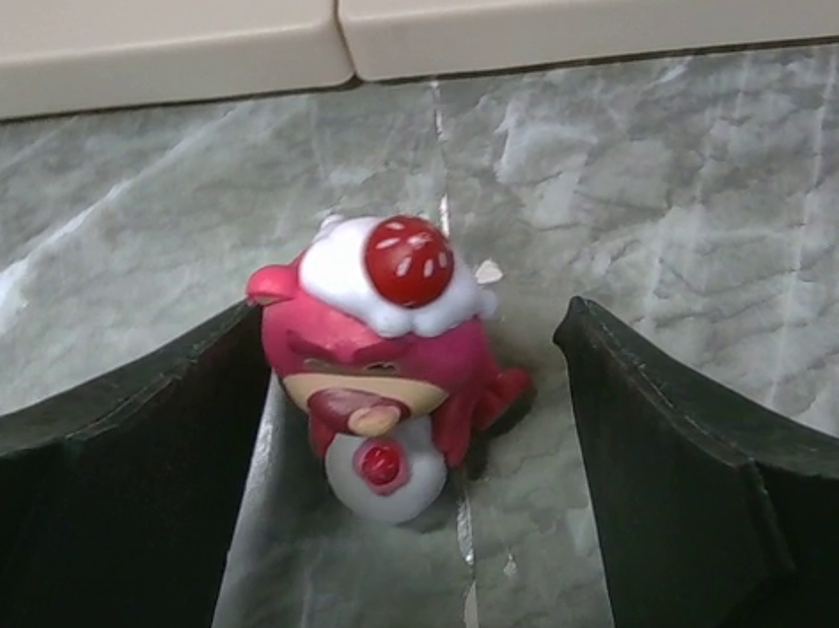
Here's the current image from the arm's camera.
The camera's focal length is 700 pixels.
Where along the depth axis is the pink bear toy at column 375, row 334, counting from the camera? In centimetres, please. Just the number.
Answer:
10
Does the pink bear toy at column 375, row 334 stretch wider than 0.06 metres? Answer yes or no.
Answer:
No.
